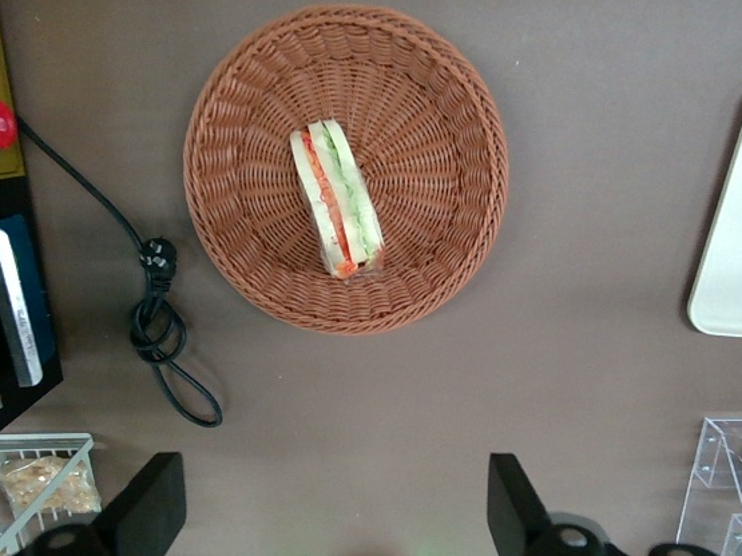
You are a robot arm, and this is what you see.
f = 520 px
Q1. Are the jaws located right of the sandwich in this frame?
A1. Yes.

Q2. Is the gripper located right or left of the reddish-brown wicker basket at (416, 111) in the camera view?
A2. Left.

